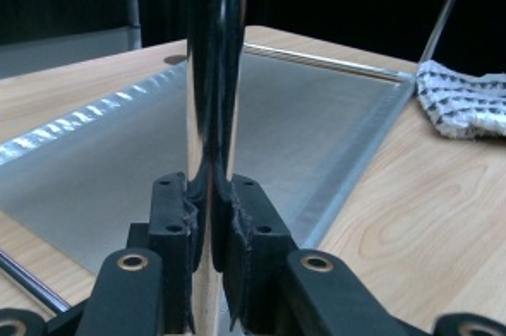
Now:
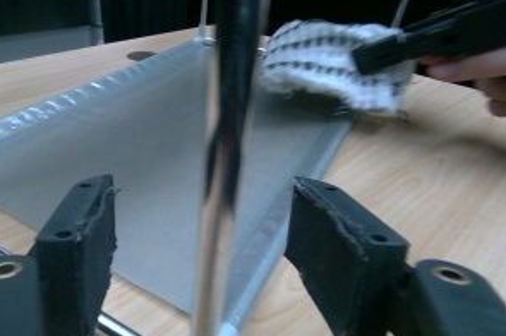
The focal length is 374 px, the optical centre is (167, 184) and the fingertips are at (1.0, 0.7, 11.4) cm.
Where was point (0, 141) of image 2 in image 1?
[27, 154]
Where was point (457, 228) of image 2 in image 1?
[497, 238]
